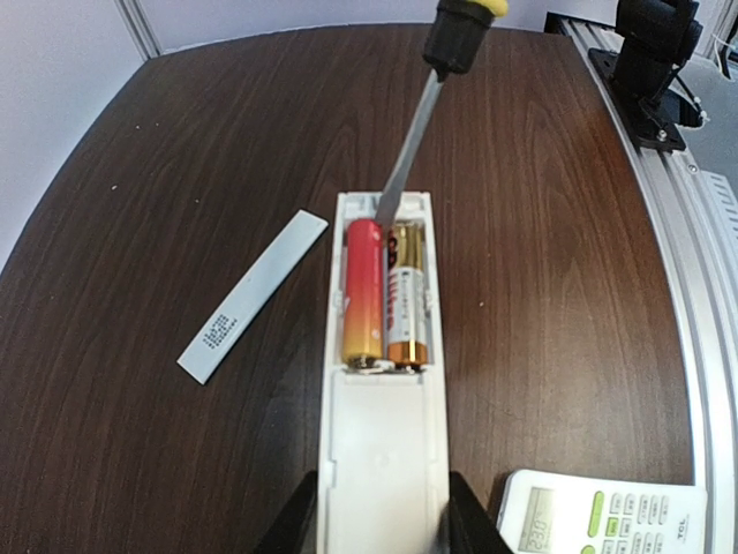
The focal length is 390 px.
Q1. Would you say the point at (316, 416) is behind the point at (531, 526), depth-wise, from the camera's view?
(A) No
(B) Yes
A1. (B)

Q2. I want the one farther from the camera, the point at (376, 404) or the point at (218, 95).
(A) the point at (218, 95)
(B) the point at (376, 404)
A2. (A)

Q3. Need depth of the point at (331, 405) from the camera.
(A) 0.508 meters
(B) 0.282 meters
(C) 0.087 meters
(D) 0.156 meters
A3. (C)

Q4. Given the point at (120, 102) and the point at (575, 336), return the one closer to the camera.
(A) the point at (120, 102)
(B) the point at (575, 336)
A4. (B)

Q5. What distance separates the point at (575, 336) from the point at (376, 404)?
(A) 0.326 meters
(B) 0.199 meters
A5. (B)

